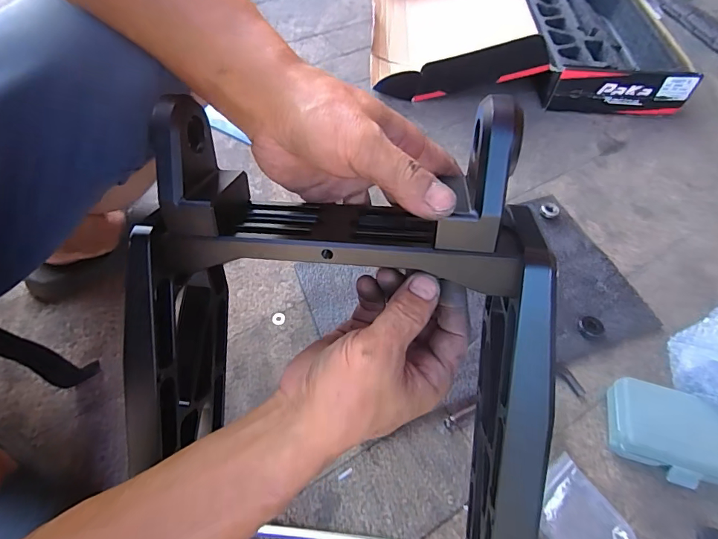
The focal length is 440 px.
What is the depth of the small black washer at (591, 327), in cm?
56.6
